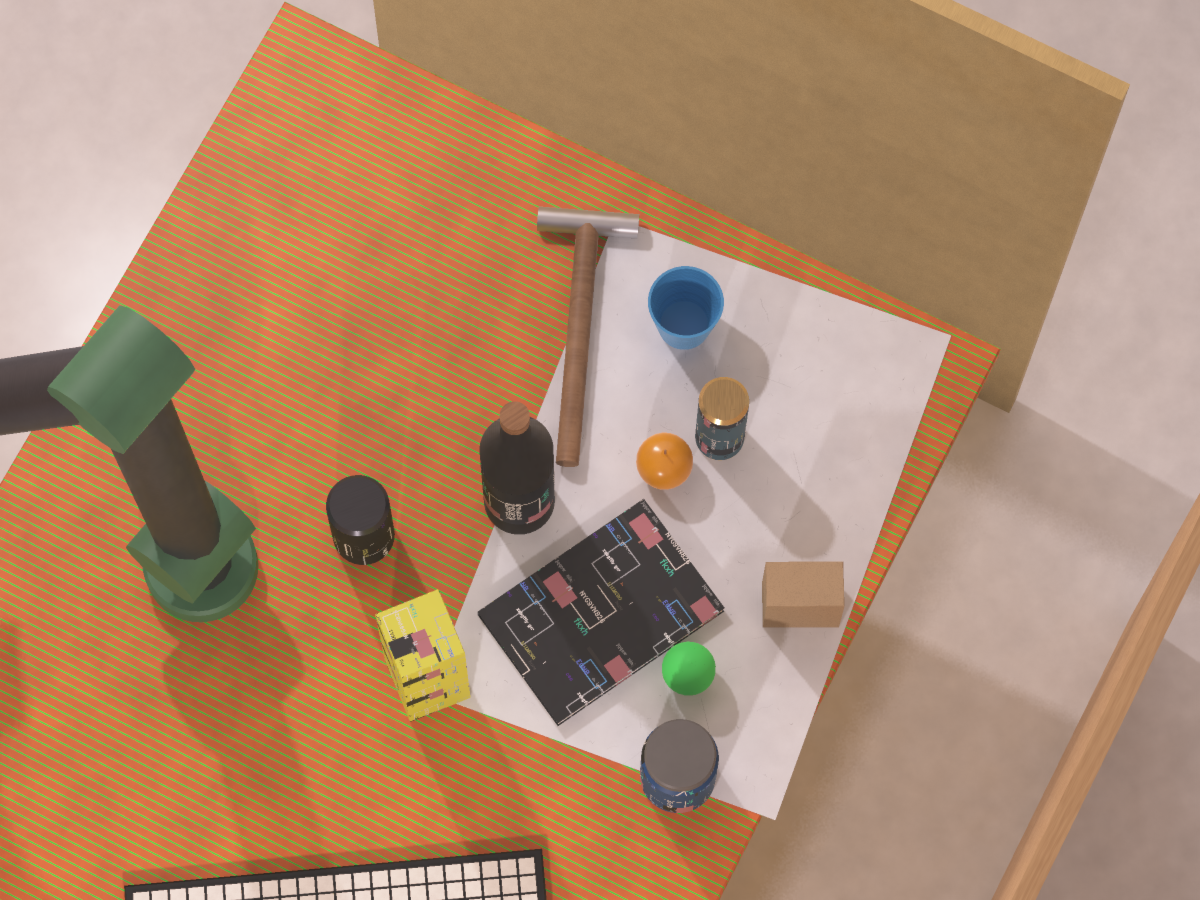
Q: how about the hammer at (580, 310), is it farther than 22 ft from the camera
A: No
Q: the depth at the can at (721, 418)?
A: Approx. 12.8 ft
Q: Estimate depth: the box at (802, 594).
A: Approx. 12.8 ft
Q: i need the depth for the book at (600, 612)
A: Approx. 13.0 ft
